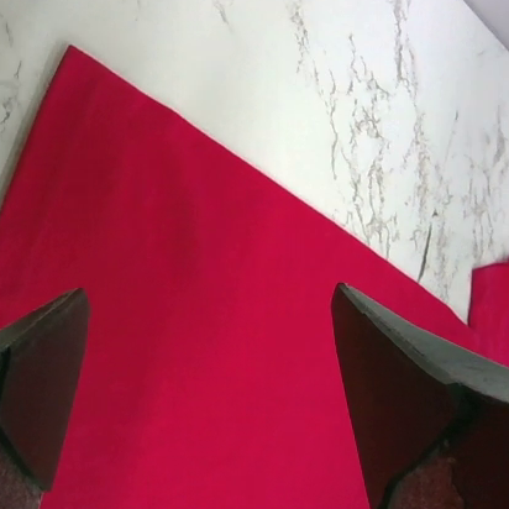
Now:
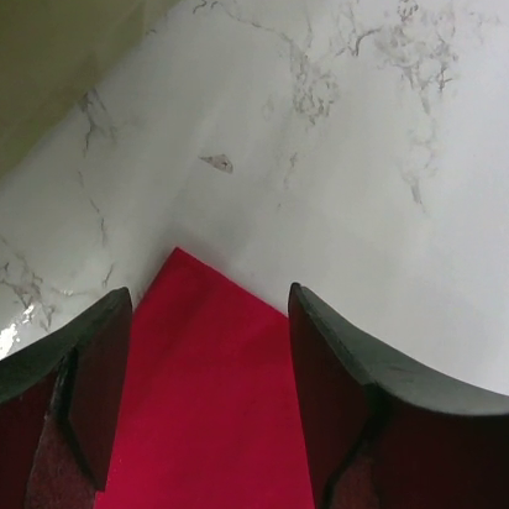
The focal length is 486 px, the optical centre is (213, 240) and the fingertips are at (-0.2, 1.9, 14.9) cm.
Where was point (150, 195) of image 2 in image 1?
[41, 6]
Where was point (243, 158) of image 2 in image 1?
out of view
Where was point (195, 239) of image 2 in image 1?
[82, 40]
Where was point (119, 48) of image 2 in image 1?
out of view
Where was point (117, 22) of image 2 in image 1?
out of view
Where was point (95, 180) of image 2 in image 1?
out of view
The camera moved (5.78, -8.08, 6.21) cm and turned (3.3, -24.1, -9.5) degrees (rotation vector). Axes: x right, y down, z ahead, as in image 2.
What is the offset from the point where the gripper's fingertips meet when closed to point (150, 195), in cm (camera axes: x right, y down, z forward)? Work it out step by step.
Same point in image 1: (41, 6)
Lens distortion: small
With the camera's turn undone = (41, 6) rotated by (-3.3, 24.1, 9.5) degrees = (289, 41)
Parallax in y = 41 - 195 = -154 px
Pixels from centre = 41 - 240 = -199 px
Depth = (focal length · move down - pixels from centre · move ahead) / parallax = (486 · (-8.08) - (-199) · 6.21) / (-154) = (-3926.88 - (-1235.79)) / (-154) = -2691.09 / (-154) = 17.5 cm
Right of the camera = (x - centre x) · depth / focal length = (150 - 213) · 17.5 / 486 = -2.3 cm
Down from the camera = (y - centre y) · depth / focal length = (195 - 240) · 17.5 / 486 = -1.6 cm
Offset = (right, down, depth) - fingertips = (-2.3, -1.6, 17.5) - (-0.2, 1.9, 14.9) = (-2.1, -3.5, 2.6) cm
Would closing now pinch that exact spot? no
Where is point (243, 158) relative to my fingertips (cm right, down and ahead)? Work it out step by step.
Same point in image 1: out of view, so can't triangulate
Depth by eye ≈ 17.5 cm
Right of the camera = (x - centre x) · depth / focal length = (243 - 213) · 17.5 / 486 = 1.1 cm
Down from the camera = (y - centre y) · depth / focal length = (158 - 240) · 17.5 / 486 = -3.0 cm
Offset = (right, down, depth) - fingertips = (1.1, -3.0, 17.5) - (-0.2, 1.9, 14.9) = (1.3, -4.9, 2.6) cm
Would closing now pinch that exact spot? no
